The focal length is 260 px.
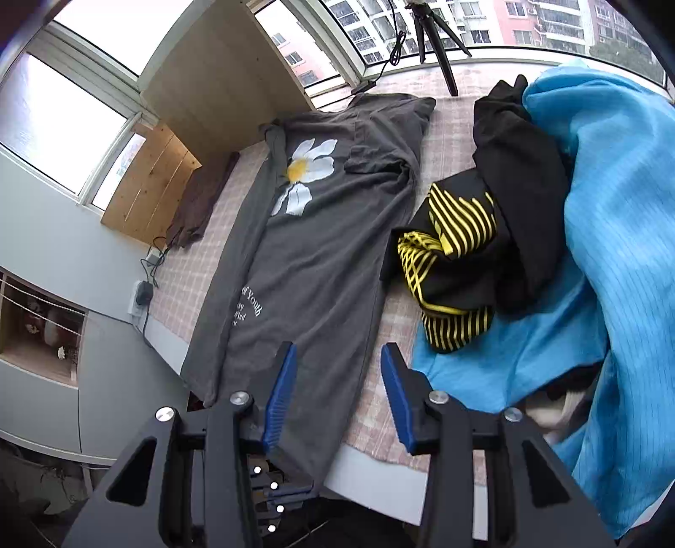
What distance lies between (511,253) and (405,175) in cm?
19.5

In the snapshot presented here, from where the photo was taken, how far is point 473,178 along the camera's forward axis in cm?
20.4

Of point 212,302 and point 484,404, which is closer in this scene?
point 484,404

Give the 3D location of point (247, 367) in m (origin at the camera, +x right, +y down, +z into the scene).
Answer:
(-0.133, 0.130, 0.358)

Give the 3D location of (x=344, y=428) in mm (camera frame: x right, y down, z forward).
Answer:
(9, 165, 255)

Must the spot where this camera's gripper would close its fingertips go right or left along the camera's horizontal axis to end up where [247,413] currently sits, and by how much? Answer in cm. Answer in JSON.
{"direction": "left", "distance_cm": 2.9}

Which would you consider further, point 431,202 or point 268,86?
point 268,86

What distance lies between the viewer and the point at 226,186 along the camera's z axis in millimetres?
620

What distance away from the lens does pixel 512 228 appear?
16.8cm

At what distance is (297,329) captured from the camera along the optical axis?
1.079ft

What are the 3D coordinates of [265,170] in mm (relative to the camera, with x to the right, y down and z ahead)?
(-154, -239, 512)

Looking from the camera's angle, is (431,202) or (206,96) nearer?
(431,202)

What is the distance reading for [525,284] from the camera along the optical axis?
166mm

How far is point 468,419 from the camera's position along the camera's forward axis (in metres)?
0.062

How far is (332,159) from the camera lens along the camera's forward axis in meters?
0.421

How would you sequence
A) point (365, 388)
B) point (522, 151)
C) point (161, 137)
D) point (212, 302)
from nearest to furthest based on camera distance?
point (522, 151)
point (365, 388)
point (212, 302)
point (161, 137)

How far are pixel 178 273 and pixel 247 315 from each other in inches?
14.30

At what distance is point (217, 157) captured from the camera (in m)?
0.712

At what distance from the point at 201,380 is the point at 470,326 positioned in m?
0.431

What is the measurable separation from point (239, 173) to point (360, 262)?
478 mm

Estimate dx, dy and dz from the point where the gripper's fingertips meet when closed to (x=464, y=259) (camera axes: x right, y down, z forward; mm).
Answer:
(101, -53, 59)

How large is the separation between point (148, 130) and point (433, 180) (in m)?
0.944

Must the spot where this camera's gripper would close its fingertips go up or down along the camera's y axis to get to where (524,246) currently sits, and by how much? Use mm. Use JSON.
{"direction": "up", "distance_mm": 63}

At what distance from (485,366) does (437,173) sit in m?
0.252

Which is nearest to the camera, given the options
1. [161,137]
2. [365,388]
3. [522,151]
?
[522,151]

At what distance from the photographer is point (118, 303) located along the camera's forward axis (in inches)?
26.09

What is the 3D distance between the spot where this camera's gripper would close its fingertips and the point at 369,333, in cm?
15.5
